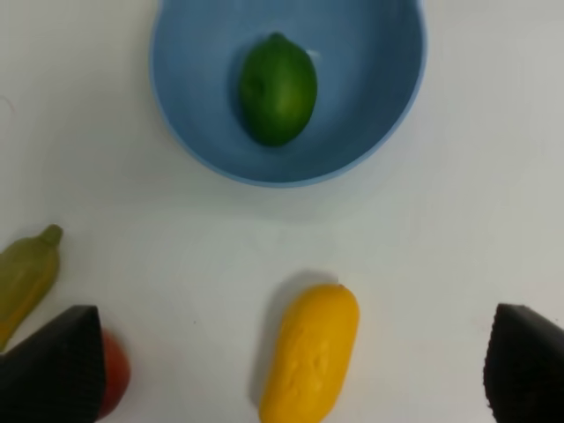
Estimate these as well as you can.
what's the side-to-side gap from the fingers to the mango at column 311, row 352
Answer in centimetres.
1.8 centimetres right
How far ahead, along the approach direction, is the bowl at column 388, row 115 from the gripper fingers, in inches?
About 10.2 inches
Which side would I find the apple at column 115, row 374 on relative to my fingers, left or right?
Left
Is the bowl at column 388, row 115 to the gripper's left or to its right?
Right
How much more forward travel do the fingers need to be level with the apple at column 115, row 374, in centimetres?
About 22.3 centimetres
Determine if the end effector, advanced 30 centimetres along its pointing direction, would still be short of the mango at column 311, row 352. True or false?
False
